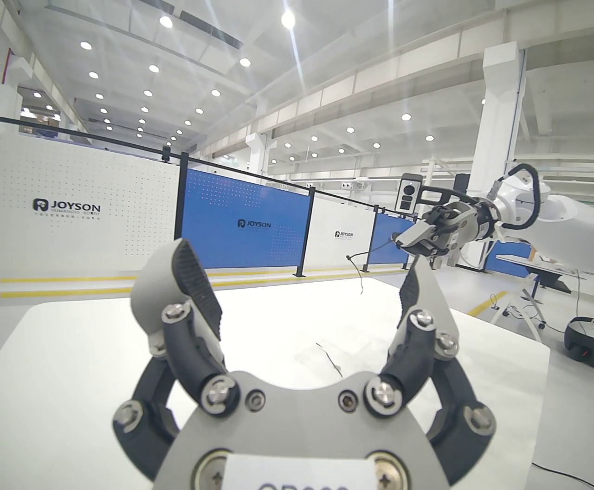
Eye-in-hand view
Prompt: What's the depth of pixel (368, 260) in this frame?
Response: Its depth is about 368.6cm.

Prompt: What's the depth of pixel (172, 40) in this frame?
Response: Its depth is about 343.7cm.

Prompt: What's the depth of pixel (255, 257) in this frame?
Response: Its depth is about 245.9cm.

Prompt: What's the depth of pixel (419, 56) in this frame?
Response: Its depth is about 336.6cm.

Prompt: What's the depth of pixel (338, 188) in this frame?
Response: Its depth is about 578.0cm.

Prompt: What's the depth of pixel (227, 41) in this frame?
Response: Its depth is about 351.9cm.

